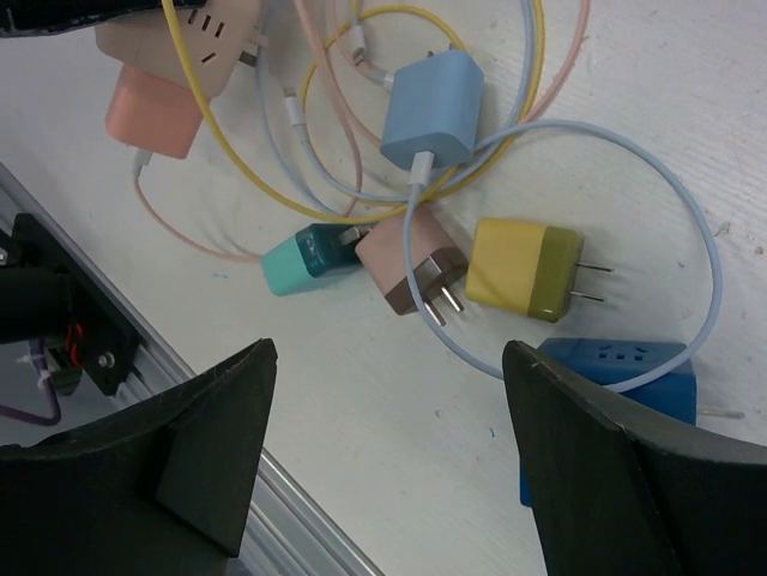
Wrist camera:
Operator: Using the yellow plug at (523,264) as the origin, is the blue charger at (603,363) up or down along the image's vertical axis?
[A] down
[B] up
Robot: A
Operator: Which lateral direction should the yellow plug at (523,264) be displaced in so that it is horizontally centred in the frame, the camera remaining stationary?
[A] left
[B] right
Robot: A
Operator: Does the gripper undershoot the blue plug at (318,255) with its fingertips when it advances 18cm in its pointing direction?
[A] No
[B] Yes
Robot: A
